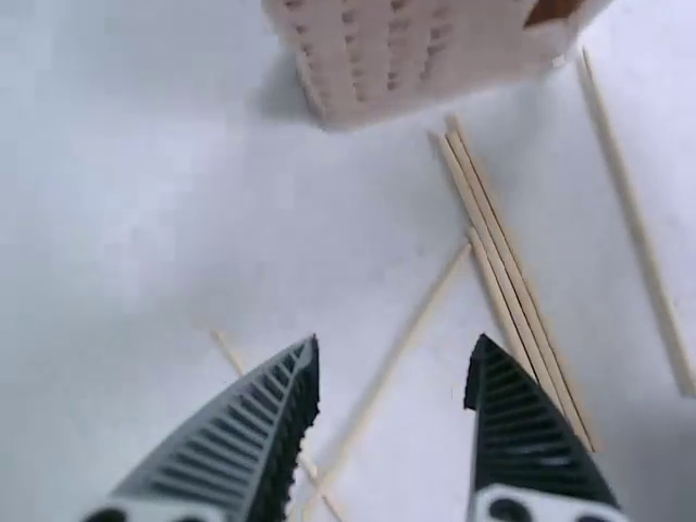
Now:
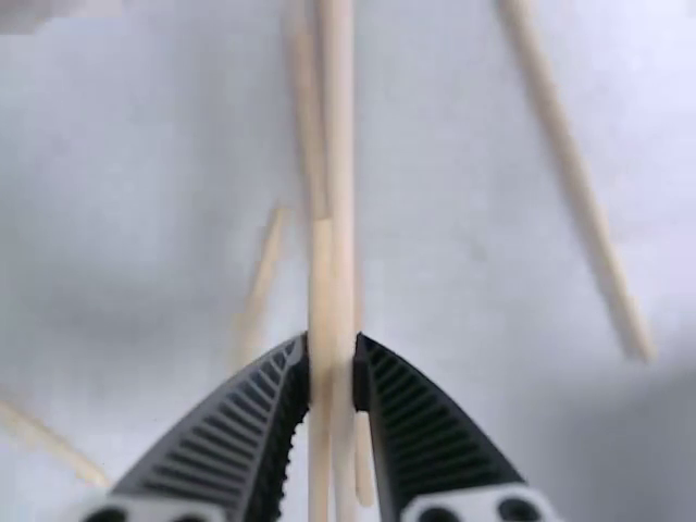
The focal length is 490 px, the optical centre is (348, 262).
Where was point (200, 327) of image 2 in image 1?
[368, 318]
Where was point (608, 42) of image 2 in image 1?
[680, 177]
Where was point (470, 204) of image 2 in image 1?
[576, 266]
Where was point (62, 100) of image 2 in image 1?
[321, 153]
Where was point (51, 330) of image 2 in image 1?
[264, 300]
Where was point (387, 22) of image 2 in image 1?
[537, 141]
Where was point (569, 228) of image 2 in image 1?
[645, 295]
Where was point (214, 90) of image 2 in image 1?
[418, 164]
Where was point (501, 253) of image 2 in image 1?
[595, 305]
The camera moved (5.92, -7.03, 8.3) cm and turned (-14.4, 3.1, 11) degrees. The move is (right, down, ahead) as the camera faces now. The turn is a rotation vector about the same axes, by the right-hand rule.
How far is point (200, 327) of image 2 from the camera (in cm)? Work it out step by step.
In image 1: (368, 318)
Lens distortion: small
Corrected for the turn = (368, 318) rotated by (14.4, -3.1, -11) degrees = (340, 193)
Parallax in x = 340 − 200 = 140 px
Pixels from centre = 340 − 348 = -8 px
Depth = (focal length × move right − pixels from centre × move ahead) ÷ parallax = (490 × 5.92 − (-8) × 8.3) ÷ 140 = (2900.8 − (-66.4)) ÷ 140 = 2967.2 ÷ 140 = 21.2 cm
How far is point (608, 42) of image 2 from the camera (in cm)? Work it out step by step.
In image 1: (680, 177)
Lens distortion: small
Corrected for the turn = (680, 177) rotated by (14.4, -3.1, -11) degrees = (637, -18)
Parallax in y = -18 − 42 = -60 px
Pixels from centre = -18 − 262 = -280 px
Depth = (focal length × move down − pixels from centre × move ahead) ÷ parallax = (490 × (-7.03) − (-280) × 8.3) ÷ (-60) = (-3444.7 − (-2324)) ÷ (-60) = -1120.7 ÷ (-60) = 18.7 cm
